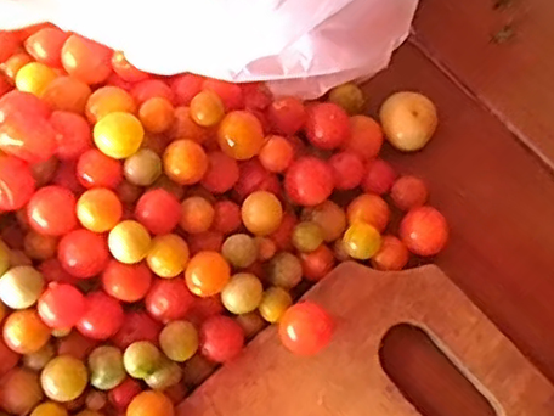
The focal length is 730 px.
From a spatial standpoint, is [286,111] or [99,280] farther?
[286,111]

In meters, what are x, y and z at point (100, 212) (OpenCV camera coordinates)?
(-0.068, 0.002, 0.287)

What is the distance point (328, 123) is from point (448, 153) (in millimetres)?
67

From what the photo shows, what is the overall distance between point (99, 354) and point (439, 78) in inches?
8.14

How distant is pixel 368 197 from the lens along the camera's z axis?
0.332 meters

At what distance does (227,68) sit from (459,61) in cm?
13.0

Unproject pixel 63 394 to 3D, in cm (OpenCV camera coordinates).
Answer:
(-8.2, 7.2, 28.6)

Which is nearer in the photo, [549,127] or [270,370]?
[270,370]

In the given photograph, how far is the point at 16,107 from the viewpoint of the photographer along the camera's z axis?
11.57 inches

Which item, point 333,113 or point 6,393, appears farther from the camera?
point 333,113

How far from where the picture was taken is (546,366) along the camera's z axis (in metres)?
0.322

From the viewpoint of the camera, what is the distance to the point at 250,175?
12.65 inches

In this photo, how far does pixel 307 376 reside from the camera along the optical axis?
0.308 metres

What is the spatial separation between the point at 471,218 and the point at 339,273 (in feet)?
0.233

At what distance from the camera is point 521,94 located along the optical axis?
355 millimetres

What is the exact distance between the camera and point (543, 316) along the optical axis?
32.8cm

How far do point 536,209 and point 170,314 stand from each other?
0.176 m

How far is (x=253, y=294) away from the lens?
304mm

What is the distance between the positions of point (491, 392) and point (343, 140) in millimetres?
126

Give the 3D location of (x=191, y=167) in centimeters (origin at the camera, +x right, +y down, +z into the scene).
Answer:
(-3.5, -1.6, 29.8)

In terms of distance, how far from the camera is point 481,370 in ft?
1.006
